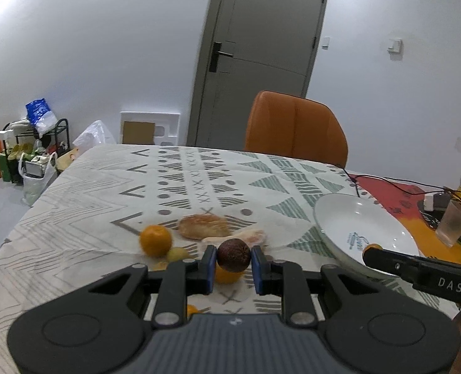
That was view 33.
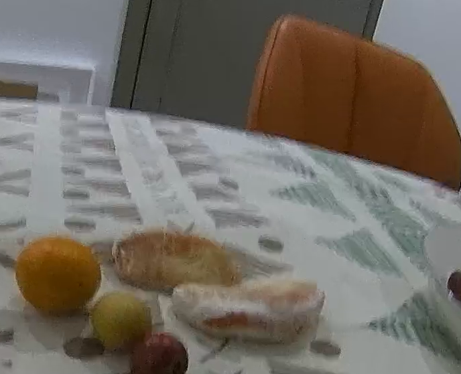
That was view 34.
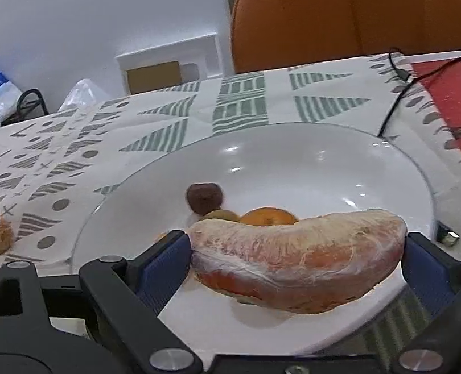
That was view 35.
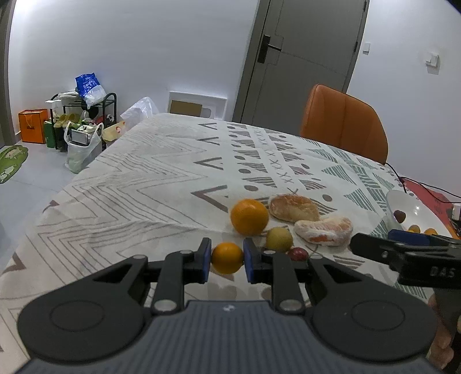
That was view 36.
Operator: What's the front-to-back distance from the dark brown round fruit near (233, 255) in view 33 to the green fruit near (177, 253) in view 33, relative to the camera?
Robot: It's 10 cm deeper.
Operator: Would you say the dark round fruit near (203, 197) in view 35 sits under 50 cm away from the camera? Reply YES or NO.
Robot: YES
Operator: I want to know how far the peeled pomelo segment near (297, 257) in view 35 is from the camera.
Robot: Its depth is about 12 cm.
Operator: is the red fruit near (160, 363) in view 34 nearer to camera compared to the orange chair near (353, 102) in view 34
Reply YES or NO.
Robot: YES
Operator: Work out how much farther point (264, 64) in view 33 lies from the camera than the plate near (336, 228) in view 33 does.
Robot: It's 120 cm farther away.
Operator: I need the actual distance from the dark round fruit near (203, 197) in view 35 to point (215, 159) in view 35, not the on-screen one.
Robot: About 4 cm apart.
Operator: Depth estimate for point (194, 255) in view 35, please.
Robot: It's roughly 13 cm from the lens.
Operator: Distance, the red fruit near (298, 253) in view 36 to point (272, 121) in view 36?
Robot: They're about 163 cm apart.
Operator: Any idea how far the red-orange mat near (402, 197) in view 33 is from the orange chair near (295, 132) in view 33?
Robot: ~48 cm
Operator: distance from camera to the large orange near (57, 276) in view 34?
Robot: 20 cm from the camera.
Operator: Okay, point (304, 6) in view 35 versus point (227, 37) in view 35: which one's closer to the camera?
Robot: Going with point (304, 6) in view 35.
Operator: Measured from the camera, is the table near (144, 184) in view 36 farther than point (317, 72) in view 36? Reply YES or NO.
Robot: NO
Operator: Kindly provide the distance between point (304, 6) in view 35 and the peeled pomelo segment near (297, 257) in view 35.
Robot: Estimated: 68 cm.
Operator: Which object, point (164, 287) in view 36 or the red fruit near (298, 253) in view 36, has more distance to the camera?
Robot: My answer is the red fruit near (298, 253) in view 36.
